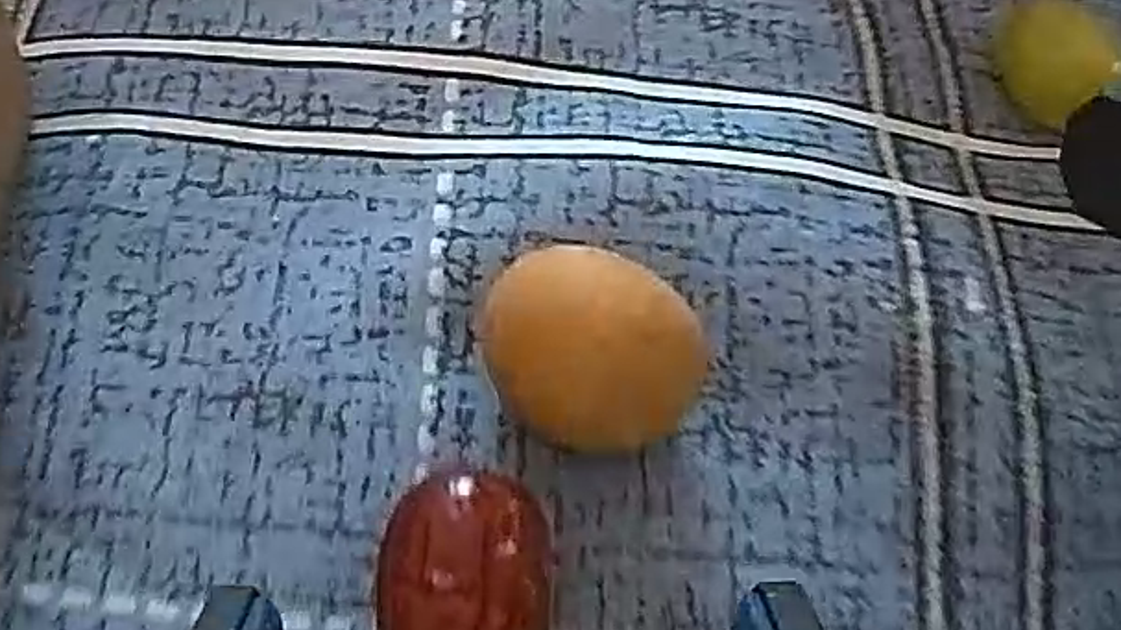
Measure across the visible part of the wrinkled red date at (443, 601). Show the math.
Physical span ≈ 2.0 cm
Opposite edges: (375, 601), (551, 601)
Span in the image = 551 - 375 = 176 px
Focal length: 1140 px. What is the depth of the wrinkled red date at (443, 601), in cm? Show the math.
Distance = focal length × physical span / span in the image = 1140 × 2.0 / 176 = 13.0 cm
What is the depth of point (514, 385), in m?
0.138
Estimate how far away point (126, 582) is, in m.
0.135
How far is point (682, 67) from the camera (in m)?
0.176
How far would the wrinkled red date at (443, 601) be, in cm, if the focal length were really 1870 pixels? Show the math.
Distance = focal length × physical span / span in the image = 1870 × 2.0 / 176 = 21.2 cm
